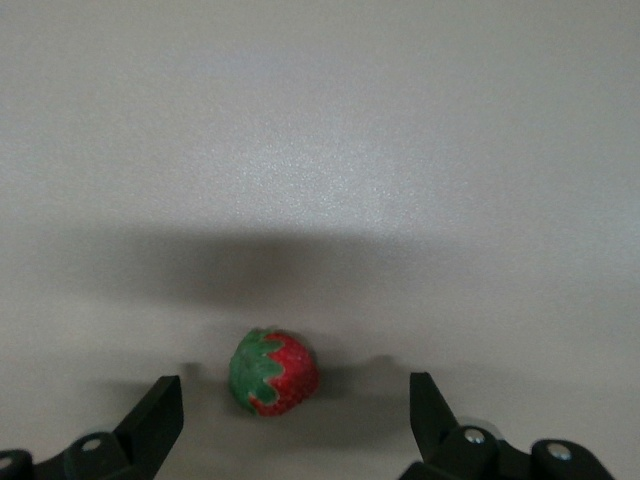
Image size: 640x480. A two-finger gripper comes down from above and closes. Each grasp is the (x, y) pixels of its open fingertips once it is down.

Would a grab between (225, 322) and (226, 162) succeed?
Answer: No

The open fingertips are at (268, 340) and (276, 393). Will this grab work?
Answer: No

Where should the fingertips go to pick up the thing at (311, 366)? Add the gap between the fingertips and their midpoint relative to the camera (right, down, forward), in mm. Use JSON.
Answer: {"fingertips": [[204, 355], [343, 377]], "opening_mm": 56, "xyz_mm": [-19, 50, 155]}

